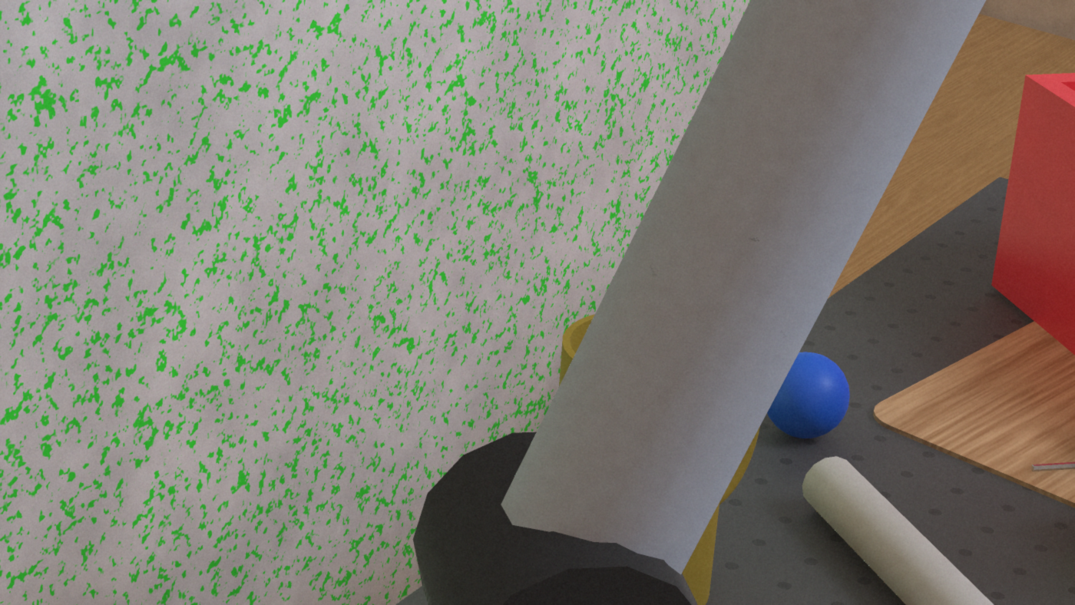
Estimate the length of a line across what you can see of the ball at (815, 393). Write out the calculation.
Physical span ≈ 3.9 cm
Endpoints: (793, 436), (833, 361)
Span in the image = √((833 − 793)² + (436 − 361)²) = 85 px
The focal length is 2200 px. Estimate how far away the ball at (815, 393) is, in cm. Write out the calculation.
Depth = focal length × physical span ÷ span in the image = 2200 × 3.9 ÷ 85 = 100.9 cm
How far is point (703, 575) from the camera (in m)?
0.87
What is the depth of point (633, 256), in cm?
55.3
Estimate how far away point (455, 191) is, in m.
1.18
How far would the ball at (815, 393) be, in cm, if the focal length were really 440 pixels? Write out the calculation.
Depth = focal length × physical span ÷ span in the image = 440 × 3.9 ÷ 85 = 20.2 cm
